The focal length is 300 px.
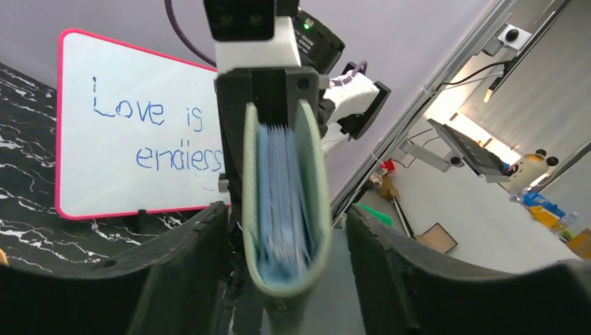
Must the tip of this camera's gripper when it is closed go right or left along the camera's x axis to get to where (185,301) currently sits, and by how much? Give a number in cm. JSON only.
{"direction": "left", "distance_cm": 3.0}

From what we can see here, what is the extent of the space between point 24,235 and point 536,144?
3510 mm

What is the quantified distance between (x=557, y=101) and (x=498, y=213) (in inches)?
50.49

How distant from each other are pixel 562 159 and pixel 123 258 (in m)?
3.309

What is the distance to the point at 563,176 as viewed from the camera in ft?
7.832

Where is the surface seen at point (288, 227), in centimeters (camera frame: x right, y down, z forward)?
(-0.1, 1.7, 9.1)

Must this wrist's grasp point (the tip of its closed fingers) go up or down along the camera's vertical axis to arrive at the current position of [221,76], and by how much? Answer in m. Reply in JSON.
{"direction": "up", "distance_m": 0.076}

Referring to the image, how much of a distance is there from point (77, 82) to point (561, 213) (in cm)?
289.0

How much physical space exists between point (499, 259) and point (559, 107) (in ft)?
5.175

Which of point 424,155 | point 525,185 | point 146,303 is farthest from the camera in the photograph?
point 525,185

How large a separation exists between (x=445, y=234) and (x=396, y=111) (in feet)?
7.460

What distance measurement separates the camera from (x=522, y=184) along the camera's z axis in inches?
100.83

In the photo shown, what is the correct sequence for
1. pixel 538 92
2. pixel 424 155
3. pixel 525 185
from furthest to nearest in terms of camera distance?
pixel 538 92 > pixel 525 185 > pixel 424 155

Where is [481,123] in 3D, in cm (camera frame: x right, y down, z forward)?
(217.4, -53.7, 339.5)

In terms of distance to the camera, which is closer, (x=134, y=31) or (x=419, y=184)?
(x=134, y=31)

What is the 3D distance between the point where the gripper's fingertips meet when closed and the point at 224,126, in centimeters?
7.2

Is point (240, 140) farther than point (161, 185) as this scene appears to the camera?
No

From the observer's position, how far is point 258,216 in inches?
3.70

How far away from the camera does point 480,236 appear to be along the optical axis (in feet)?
8.011

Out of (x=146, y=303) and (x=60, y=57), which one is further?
(x=60, y=57)

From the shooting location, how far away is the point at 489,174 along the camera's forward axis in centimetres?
69.4

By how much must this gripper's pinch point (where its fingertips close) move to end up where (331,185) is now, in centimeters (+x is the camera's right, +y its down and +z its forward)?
(12.5, 2.9, 75.1)

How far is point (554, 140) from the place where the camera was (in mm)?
2593

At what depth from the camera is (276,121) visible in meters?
0.213

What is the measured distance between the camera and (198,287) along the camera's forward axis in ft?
0.344

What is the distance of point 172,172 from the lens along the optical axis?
1.923ft

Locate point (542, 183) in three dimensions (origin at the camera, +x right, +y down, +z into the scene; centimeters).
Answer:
(211.6, 10.7, 249.2)
